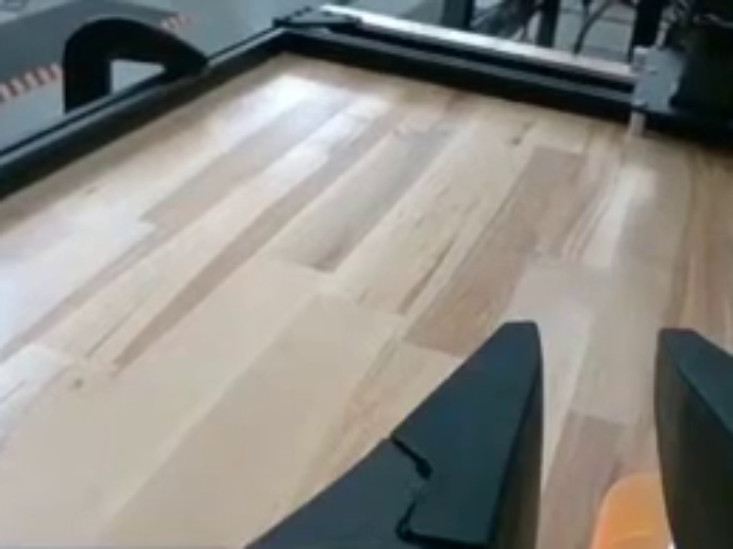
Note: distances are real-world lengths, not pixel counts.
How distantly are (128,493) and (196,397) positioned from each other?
5.8cm

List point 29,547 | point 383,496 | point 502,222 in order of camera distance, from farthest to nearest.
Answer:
point 502,222, point 29,547, point 383,496

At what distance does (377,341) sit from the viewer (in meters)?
0.434

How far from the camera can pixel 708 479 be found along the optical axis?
0.085m

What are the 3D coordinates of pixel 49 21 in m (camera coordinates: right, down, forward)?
(-1.185, -0.972, 3.683)

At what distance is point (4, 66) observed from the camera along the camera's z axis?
10.591ft

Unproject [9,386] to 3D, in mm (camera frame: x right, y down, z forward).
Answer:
(-138, 43, 395)

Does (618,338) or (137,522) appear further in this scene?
(618,338)

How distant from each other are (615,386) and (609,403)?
0.014 metres

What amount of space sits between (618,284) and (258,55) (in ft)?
1.348

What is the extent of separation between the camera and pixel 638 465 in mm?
364

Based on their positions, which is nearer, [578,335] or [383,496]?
[383,496]

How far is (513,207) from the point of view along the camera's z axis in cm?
57.1

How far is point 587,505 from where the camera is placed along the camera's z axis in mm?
344

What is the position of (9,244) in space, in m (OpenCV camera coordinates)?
(-0.174, -0.016, 0.491)

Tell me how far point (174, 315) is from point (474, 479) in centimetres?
38.7

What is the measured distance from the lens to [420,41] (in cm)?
81.7

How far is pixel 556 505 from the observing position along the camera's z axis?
0.344m

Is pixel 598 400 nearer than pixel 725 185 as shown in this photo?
Yes

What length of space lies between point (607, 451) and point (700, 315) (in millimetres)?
133

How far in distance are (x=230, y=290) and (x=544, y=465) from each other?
0.185 m

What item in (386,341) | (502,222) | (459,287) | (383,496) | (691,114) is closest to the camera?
(383,496)

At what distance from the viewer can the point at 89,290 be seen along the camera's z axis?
458 mm
